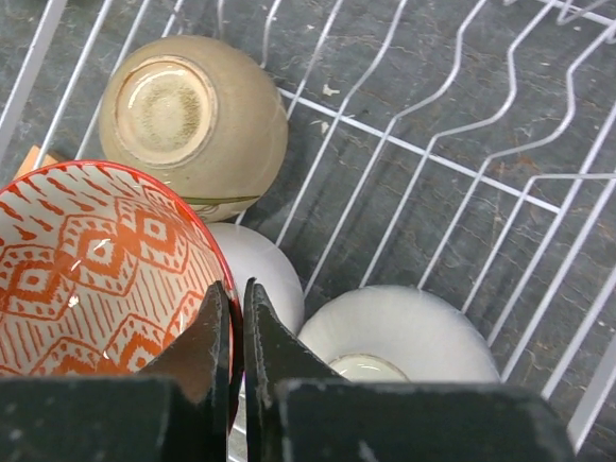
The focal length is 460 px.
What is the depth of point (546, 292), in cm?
28.9
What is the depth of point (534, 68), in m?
0.288
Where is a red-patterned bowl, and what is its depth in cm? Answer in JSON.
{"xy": [85, 263], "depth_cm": 18.9}
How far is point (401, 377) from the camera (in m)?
0.208
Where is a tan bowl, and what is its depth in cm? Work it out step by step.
Pixel: (191, 115)
Opposite edges: (117, 69), (279, 170)
Size in the image = sqrt((279 - 117)^2 + (170 - 69)^2) = 191 px
True size: about 10.8 cm
Depth = focal length * true size / size in the image = 460 * 10.8 / 191 = 26.0 cm
